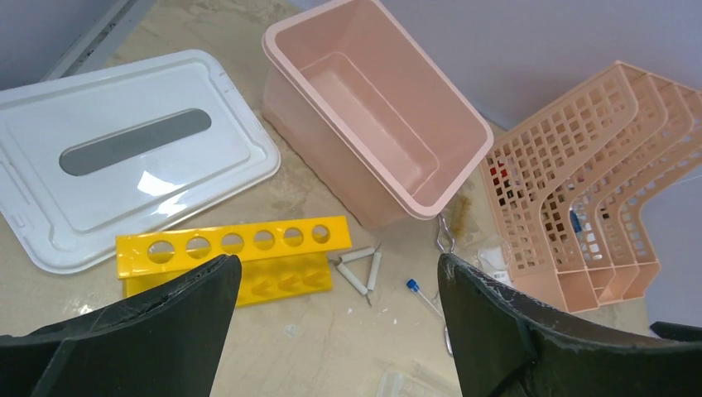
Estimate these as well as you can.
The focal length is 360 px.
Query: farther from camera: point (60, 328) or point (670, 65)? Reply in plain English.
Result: I'd go with point (670, 65).
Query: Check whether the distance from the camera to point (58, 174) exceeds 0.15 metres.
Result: Yes
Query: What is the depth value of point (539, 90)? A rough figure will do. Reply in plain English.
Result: Around 0.69 metres.
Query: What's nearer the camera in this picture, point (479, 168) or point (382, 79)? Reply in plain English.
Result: That would be point (382, 79).
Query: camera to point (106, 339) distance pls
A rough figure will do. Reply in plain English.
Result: Somewhere near 0.07 metres.
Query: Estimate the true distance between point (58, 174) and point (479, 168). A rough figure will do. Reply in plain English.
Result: About 0.64 metres, straight-line.
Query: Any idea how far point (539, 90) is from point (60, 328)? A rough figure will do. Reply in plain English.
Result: My estimate is 0.79 metres.
